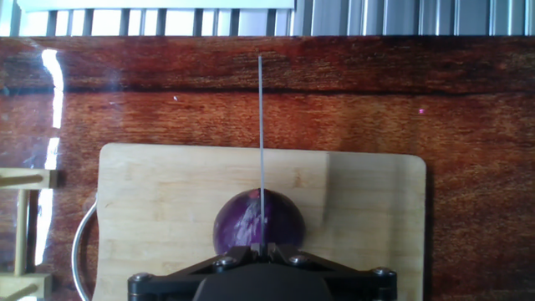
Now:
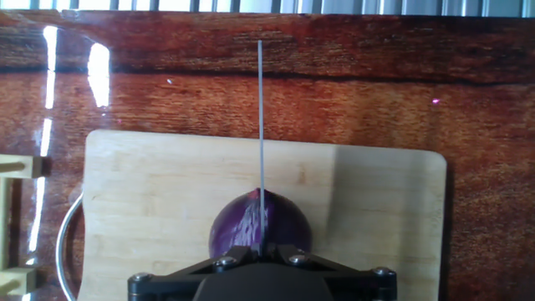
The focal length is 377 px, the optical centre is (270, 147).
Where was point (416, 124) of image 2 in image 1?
[398, 132]
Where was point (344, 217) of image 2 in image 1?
[337, 217]
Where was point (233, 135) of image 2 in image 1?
[234, 145]
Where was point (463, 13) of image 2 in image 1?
[437, 33]
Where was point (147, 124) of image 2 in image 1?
[155, 138]
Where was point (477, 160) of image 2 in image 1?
[454, 163]
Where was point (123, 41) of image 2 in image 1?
[132, 63]
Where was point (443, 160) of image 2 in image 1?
[423, 163]
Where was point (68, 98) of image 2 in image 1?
[82, 115]
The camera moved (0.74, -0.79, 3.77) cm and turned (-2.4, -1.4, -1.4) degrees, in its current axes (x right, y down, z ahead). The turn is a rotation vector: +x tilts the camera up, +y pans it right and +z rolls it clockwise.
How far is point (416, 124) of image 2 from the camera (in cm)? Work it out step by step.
In image 1: (398, 132)
Lens distortion: small
With the camera's turn undone = (398, 132) rotated by (2.4, 1.4, 1.4) degrees = (409, 119)
Disparity in x = 409 - 416 = -7 px, too small to triangulate
Depth ≈ 36.7 cm
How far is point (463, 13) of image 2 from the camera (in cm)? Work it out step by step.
In image 1: (437, 33)
Lens distortion: small
With the camera's turn undone = (437, 33) rotated by (2.4, 1.4, 1.4) degrees = (454, 18)
Disparity in x = 454 - 463 = -9 px, too small to triangulate
Depth ≈ 36.8 cm
